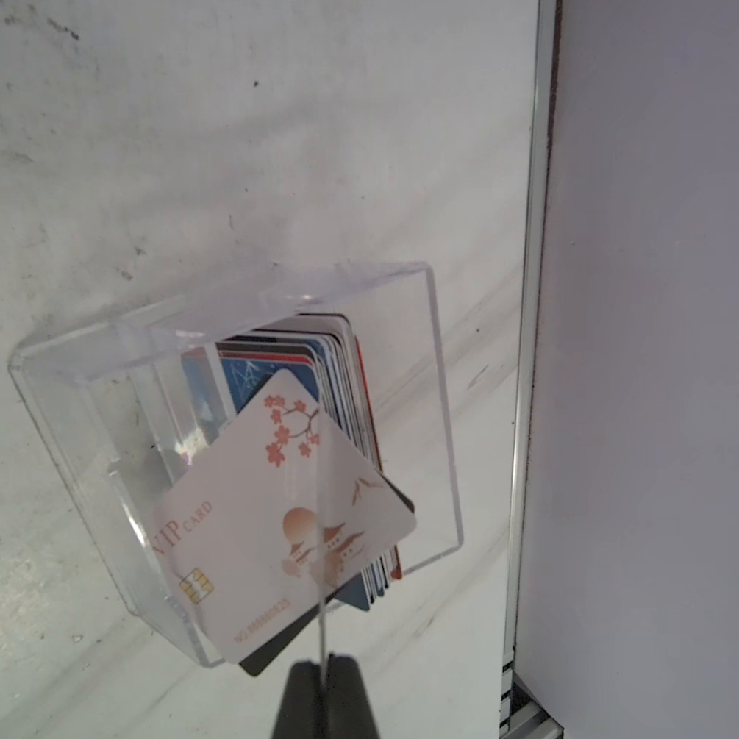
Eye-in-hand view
[request] Is the pale pink card positioned more than 10 millimeters off the gripper's forward line of sight? Return a boolean.
[reply] True
[request] is the black card at (263, 658) down or up from the pale pink card at (248, 526) in the photo? one word answer
[reply] down
[request] Need to move the gripper away from the black card at (263, 658) — which way sideways should it go?
[reply] right
